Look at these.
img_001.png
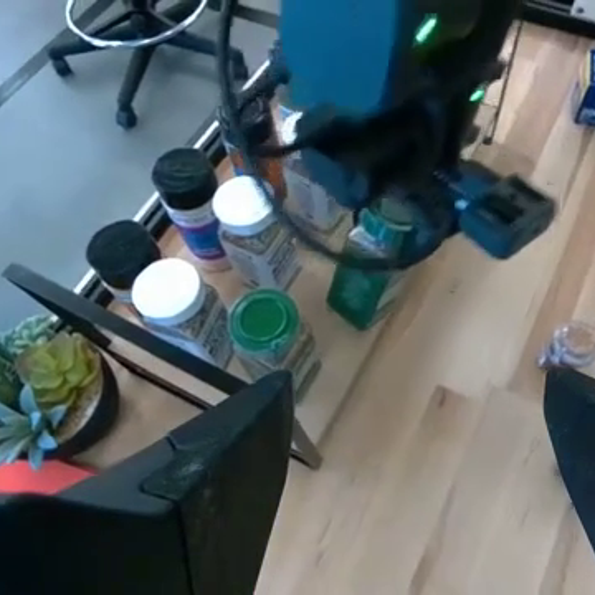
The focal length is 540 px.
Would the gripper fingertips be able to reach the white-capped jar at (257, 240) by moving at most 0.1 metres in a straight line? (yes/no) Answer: no
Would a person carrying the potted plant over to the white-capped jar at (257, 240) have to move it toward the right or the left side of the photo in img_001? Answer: right
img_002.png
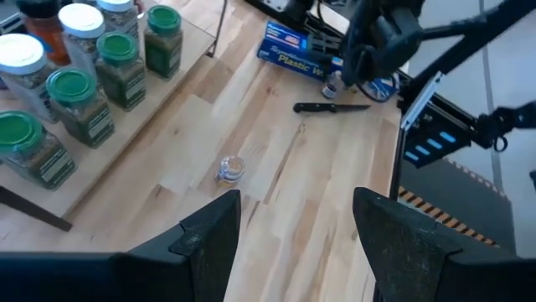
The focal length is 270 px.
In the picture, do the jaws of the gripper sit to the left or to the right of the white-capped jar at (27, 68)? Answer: right
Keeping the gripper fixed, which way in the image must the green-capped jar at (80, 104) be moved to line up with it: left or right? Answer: right
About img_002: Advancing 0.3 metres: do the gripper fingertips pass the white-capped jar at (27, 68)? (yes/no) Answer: yes
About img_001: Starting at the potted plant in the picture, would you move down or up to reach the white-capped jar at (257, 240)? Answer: up
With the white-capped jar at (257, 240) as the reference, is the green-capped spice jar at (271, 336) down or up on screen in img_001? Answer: down
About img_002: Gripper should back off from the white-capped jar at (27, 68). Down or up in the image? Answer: down
